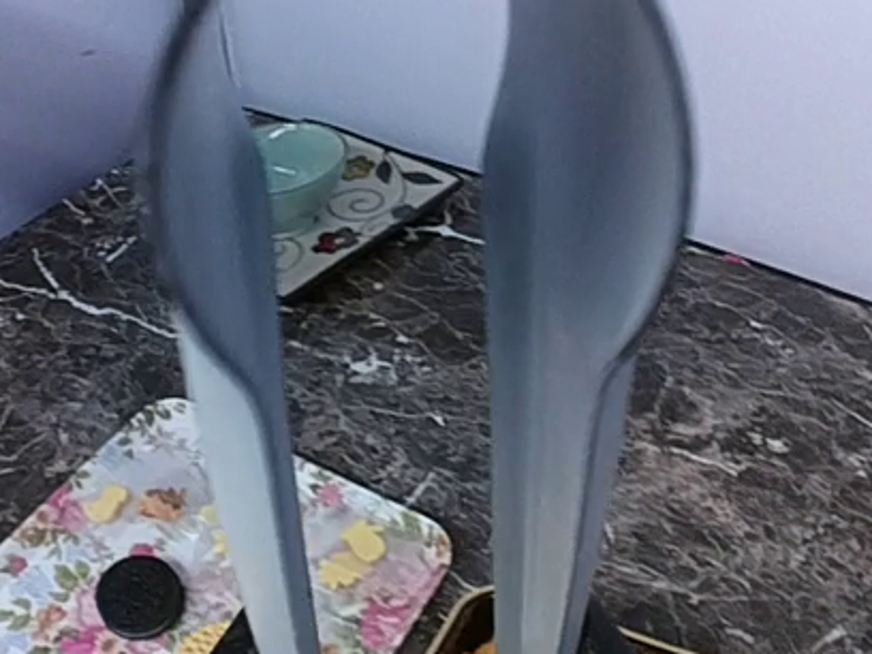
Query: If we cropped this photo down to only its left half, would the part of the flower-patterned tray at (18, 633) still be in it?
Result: yes
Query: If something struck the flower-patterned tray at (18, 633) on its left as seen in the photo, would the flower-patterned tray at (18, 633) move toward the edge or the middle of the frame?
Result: the middle
